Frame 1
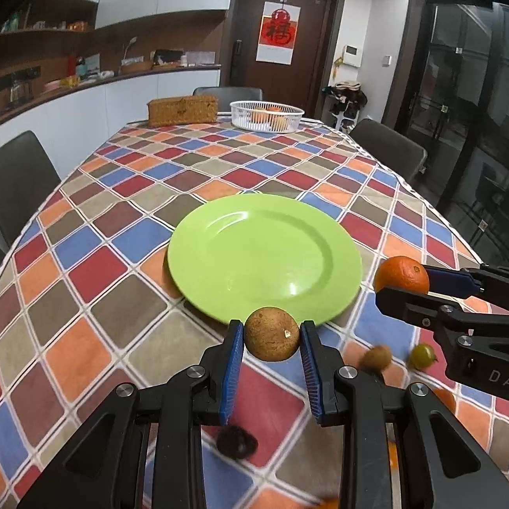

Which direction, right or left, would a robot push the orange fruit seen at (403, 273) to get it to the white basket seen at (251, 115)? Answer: left
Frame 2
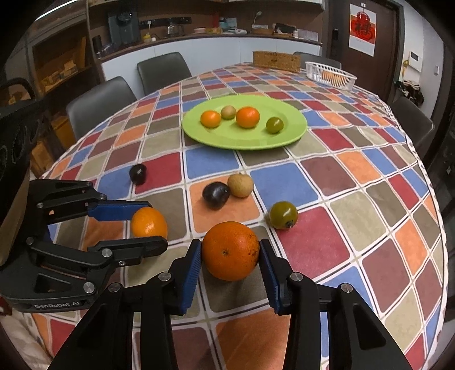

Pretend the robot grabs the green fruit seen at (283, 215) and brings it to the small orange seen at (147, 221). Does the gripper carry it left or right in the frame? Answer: left
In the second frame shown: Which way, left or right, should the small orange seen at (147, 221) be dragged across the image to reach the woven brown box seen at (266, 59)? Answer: right
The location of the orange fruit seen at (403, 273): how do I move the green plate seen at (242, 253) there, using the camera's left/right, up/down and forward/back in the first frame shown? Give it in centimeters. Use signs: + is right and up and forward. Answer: [11.5, -1.9, -14.3]
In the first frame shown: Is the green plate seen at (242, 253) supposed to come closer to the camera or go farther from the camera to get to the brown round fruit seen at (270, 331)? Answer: closer
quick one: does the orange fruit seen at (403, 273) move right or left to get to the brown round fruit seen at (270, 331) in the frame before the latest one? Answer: left
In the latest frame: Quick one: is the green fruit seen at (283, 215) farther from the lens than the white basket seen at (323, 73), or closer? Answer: closer
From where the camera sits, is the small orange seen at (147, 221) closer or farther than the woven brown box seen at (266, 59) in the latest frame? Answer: closer
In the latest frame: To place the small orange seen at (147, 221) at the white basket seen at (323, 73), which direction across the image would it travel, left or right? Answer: right
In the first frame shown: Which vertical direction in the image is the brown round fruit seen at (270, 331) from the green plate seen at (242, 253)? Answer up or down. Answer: down
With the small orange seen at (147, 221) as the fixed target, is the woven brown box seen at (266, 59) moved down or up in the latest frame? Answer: down
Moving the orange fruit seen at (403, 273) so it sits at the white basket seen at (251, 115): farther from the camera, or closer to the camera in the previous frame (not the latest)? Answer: farther
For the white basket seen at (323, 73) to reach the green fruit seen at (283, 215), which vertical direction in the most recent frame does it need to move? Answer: down
